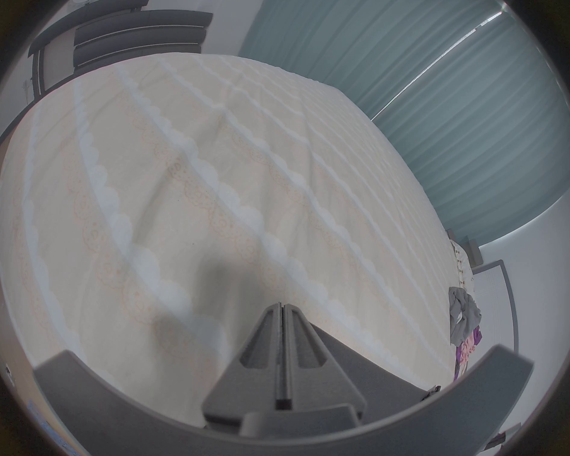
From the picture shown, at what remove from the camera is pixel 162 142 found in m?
0.105

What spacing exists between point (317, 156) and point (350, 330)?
225mm

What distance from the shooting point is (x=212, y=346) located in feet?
0.249

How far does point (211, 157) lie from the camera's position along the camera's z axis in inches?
4.91

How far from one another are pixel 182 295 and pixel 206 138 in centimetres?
14.0

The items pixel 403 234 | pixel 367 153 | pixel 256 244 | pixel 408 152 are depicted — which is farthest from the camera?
pixel 408 152

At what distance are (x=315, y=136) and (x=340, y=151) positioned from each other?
0.199 ft

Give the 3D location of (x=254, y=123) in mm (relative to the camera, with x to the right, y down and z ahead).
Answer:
(-40, -137, 179)

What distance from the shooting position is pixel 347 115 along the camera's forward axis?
0.482 meters

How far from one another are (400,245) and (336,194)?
17.7 centimetres

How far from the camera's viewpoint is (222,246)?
104 millimetres

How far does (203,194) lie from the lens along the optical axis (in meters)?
0.109

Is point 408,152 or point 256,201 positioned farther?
point 408,152

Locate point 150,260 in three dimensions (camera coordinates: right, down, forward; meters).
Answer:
(-0.082, 0.020, 0.076)

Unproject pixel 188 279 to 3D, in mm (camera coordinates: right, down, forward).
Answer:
(-60, 32, 84)

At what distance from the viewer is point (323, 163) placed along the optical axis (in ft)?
0.710

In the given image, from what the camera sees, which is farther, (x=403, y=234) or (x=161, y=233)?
(x=403, y=234)

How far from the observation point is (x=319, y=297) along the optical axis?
12.7 centimetres

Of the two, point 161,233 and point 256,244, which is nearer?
point 161,233

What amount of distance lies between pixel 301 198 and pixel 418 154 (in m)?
1.523

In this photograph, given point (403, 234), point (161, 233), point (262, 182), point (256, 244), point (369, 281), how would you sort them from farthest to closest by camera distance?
point (403, 234), point (369, 281), point (262, 182), point (256, 244), point (161, 233)

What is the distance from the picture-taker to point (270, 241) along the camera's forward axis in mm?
124

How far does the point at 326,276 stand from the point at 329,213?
0.072 metres
